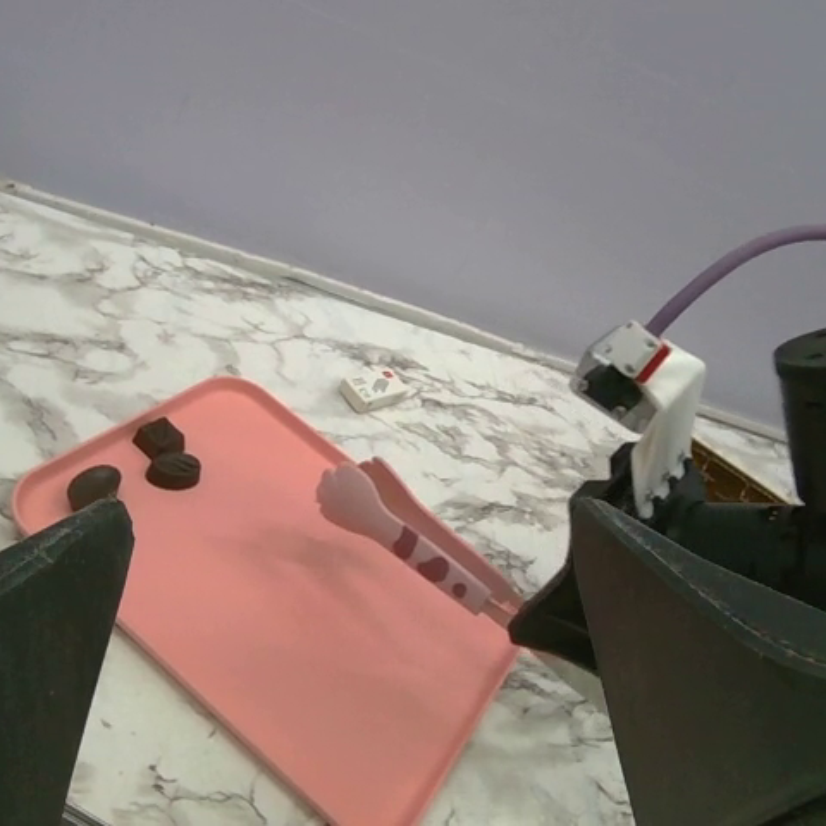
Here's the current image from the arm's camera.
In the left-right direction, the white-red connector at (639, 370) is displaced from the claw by 4 in right.
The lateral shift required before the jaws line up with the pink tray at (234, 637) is 3 in left.
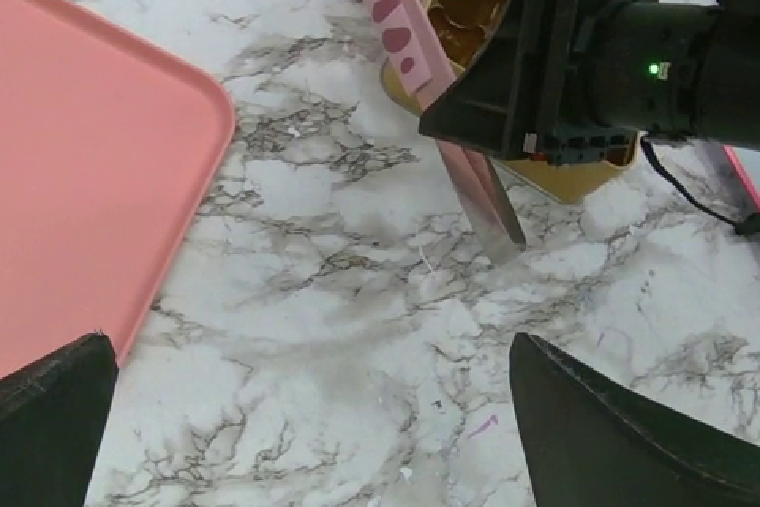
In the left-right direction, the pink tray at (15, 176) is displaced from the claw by 7 in left.
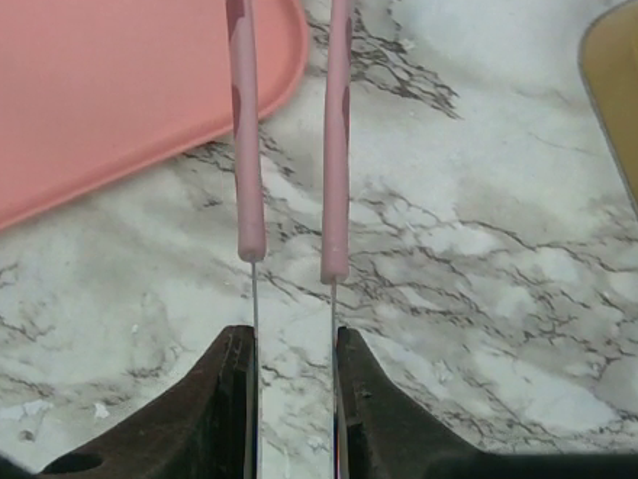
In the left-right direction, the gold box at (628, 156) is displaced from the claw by 5 in right.
